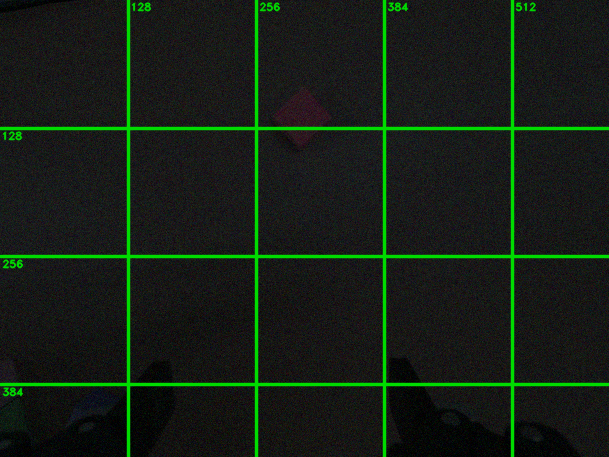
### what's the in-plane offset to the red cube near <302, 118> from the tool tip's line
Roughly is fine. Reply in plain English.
For the TCP to aim directly at the red cube near <302, 118>, the required in-plane correction is 0 inches to the right and 7 inches up.

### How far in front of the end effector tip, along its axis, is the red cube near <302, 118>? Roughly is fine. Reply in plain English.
The remaining forward travel before the fingers are even with the red cube near <302, 118> is 14 inches.

